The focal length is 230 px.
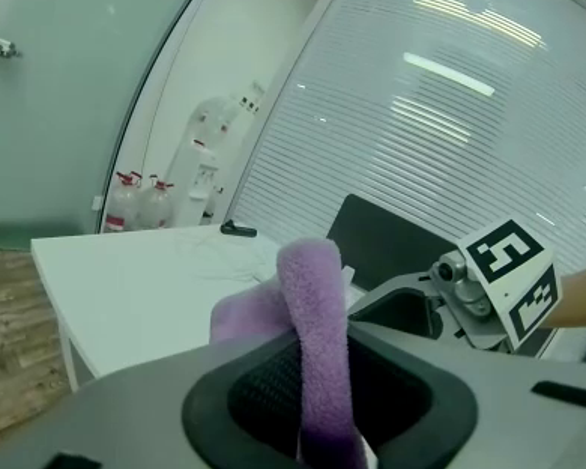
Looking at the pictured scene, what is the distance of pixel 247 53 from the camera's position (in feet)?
6.09

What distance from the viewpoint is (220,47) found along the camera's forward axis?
1576 millimetres

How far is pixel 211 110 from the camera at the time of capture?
1.84 metres

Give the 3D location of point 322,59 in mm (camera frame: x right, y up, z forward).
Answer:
(90, 620, 666)

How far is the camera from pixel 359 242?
63.6 cm

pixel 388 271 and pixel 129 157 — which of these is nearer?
pixel 388 271

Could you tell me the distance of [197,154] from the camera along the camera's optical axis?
184.5 centimetres

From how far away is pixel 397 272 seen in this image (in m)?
0.60

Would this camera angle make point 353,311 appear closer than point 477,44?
Yes

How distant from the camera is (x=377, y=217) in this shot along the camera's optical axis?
2.006 ft

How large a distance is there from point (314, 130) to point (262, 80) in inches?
83.90

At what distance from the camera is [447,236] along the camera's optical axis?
0.59 meters

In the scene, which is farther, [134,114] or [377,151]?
[134,114]

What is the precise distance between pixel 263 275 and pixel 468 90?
82.2 centimetres

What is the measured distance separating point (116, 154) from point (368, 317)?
5.308ft

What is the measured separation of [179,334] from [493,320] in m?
0.34

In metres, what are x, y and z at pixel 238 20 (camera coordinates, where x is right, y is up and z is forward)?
(-0.551, 1.885, 1.524)

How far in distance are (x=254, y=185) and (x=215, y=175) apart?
150.3 centimetres

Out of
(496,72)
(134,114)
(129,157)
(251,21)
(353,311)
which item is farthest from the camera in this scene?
(251,21)

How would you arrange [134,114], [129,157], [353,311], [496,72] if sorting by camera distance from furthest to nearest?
[129,157], [134,114], [496,72], [353,311]

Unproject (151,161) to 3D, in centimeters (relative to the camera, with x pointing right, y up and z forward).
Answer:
(-115.8, 56.3, 165.3)

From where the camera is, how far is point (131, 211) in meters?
1.53

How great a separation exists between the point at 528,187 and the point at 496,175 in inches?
4.69
